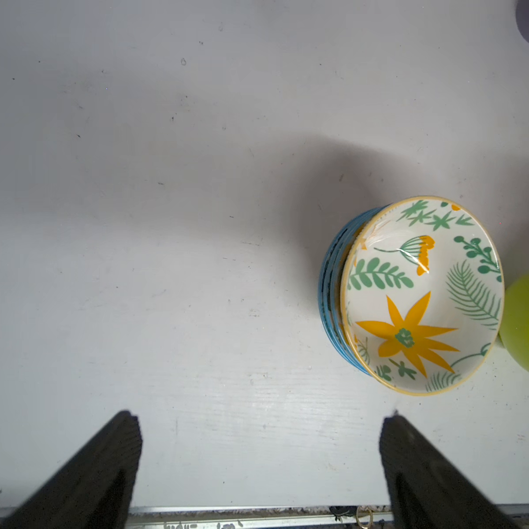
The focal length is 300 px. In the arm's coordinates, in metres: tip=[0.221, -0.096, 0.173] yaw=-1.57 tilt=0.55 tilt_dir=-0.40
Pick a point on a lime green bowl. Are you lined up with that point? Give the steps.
Lime green bowl: at (518, 320)
Where the gripper would land: (218, 329)
Offset right in the picture ≈ 0.271 m
Offset up in the picture ≈ 0.004 m
Picture right, in the arm's axes = (cos(yaw), sin(yaw)) = (cos(-1.57), sin(-1.57)) = (0.001, -1.000)
Picture up, in the arm's axes = (-sin(yaw), cos(yaw)) = (1.000, 0.001)
Move = offset right * picture right + offset up * picture up = 0.271 * (0.001, -1.000) + 0.004 * (1.000, 0.001) = (0.004, -0.271) m
Target = tip + move = (0.221, -0.096) + (0.004, -0.271) = (0.225, -0.367) m
Length of the move = sqrt(0.004^2 + (-0.271)^2) = 0.271 m
Lined up (within 0.02 m)? 0.271 >= 0.02, so no
